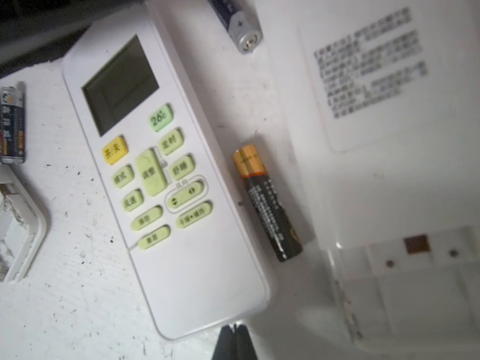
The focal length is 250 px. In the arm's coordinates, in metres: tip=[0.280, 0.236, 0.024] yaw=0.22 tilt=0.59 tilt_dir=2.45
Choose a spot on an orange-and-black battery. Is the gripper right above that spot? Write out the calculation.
Orange-and-black battery: at (268, 205)
Spot straight below the gripper: (242, 320)
Error right in the picture ≈ 0.014 m
Error up in the picture ≈ 0.048 m
Picture right, in the arm's axes = (cos(yaw), sin(yaw)) = (cos(0.22), sin(0.22)) = (0.976, 0.218)
Picture up, in the arm's axes = (-sin(yaw), cos(yaw)) = (-0.218, 0.976)
Move = error right * picture right + error up * picture up = 0.014 * (0.976, 0.218) + 0.048 * (-0.218, 0.976) = (0.003, 0.050) m
Target = tip + move = (0.280, 0.236) + (0.003, 0.050) = (0.283, 0.286) m
Length of the move = sqrt(0.003^2 + 0.050^2) = 0.050 m
Lined up (within 0.02 m)? 0.050 >= 0.02, so no
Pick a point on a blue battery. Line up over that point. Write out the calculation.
Blue battery: at (233, 16)
Spot straight below the gripper: (242, 320)
Error right in the picture ≈ 0.002 m
Error up in the picture ≈ 0.114 m
Picture right, in the arm's axes = (cos(yaw), sin(yaw)) = (cos(0.22), sin(0.22)) = (0.976, 0.218)
Picture up, in the arm's axes = (-sin(yaw), cos(yaw)) = (-0.218, 0.976)
Move = error right * picture right + error up * picture up = 0.002 * (0.976, 0.218) + 0.114 * (-0.218, 0.976) = (-0.023, 0.112) m
Target = tip + move = (0.280, 0.236) + (-0.023, 0.112) = (0.257, 0.348) m
Length of the move = sqrt((-0.023)^2 + 0.112^2) = 0.114 m
Lined up already (within 0.02 m)? 0.114 >= 0.02, so no
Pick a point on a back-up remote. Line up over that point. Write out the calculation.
Back-up remote: at (407, 133)
Spot straight below the gripper: (242, 320)
Error right in the picture ≈ 0.055 m
Error up in the picture ≈ 0.068 m
Picture right, in the arm's axes = (cos(yaw), sin(yaw)) = (cos(0.22), sin(0.22)) = (0.976, 0.218)
Picture up, in the arm's axes = (-sin(yaw), cos(yaw)) = (-0.218, 0.976)
Move = error right * picture right + error up * picture up = 0.055 * (0.976, 0.218) + 0.068 * (-0.218, 0.976) = (0.039, 0.078) m
Target = tip + move = (0.280, 0.236) + (0.039, 0.078) = (0.319, 0.314) m
Length of the move = sqrt(0.039^2 + 0.078^2) = 0.087 m
Lined up already (within 0.02 m)? 0.087 >= 0.02, so no
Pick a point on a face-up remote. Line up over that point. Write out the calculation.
Face-up remote: at (157, 179)
Spot straight below the gripper: (242, 320)
Error right in the picture ≈ -0.028 m
Error up in the picture ≈ 0.058 m
Picture right, in the arm's axes = (cos(yaw), sin(yaw)) = (cos(0.22), sin(0.22)) = (0.976, 0.218)
Picture up, in the arm's axes = (-sin(yaw), cos(yaw)) = (-0.218, 0.976)
Move = error right * picture right + error up * picture up = -0.028 * (0.976, 0.218) + 0.058 * (-0.218, 0.976) = (-0.040, 0.051) m
Target = tip + move = (0.280, 0.236) + (-0.040, 0.051) = (0.240, 0.287) m
Length of the move = sqrt((-0.040)^2 + 0.051^2) = 0.065 m
Lined up already (within 0.02 m)? 0.065 >= 0.02, so no
